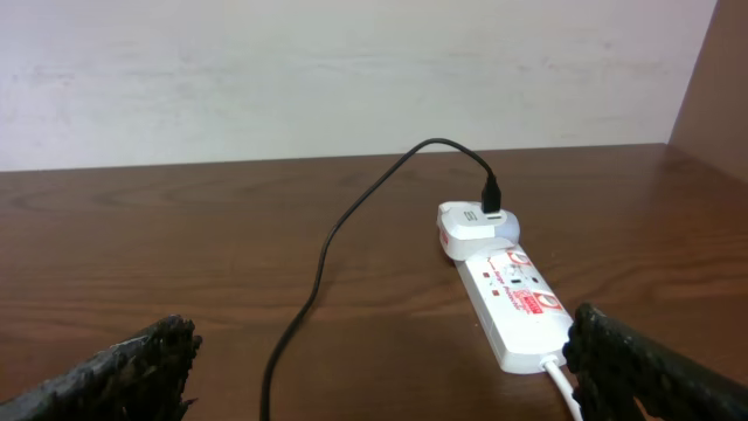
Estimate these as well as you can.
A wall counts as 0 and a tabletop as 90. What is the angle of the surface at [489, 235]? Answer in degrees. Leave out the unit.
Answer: 33
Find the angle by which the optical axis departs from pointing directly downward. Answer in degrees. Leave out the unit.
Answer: 59
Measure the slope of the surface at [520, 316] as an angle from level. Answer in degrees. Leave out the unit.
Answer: 3
